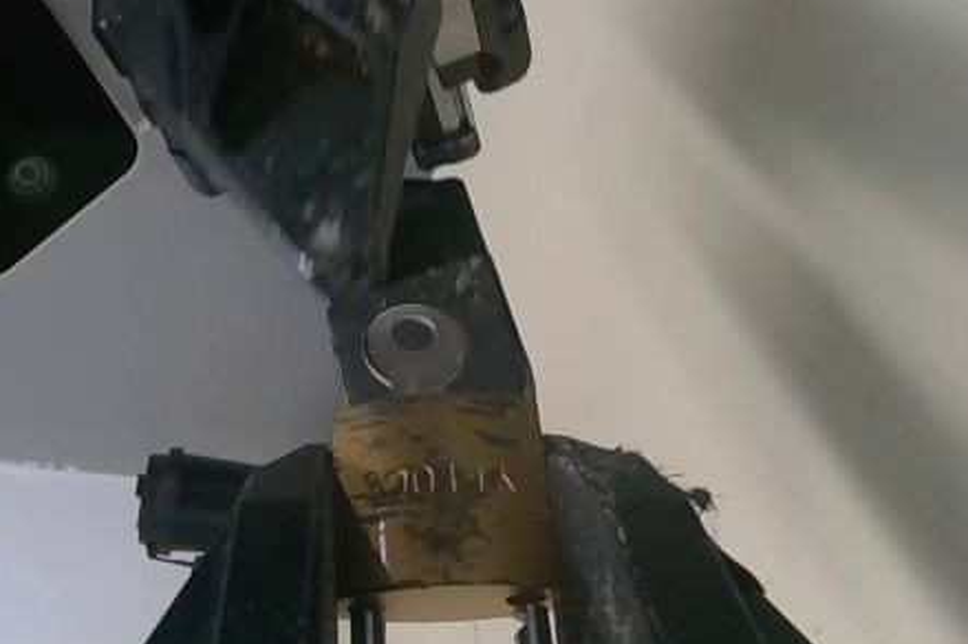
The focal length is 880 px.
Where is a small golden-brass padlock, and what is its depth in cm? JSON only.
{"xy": [439, 468], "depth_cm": 9.2}
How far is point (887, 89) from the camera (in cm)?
20.0
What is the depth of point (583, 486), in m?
0.084
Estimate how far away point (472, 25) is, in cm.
12.5
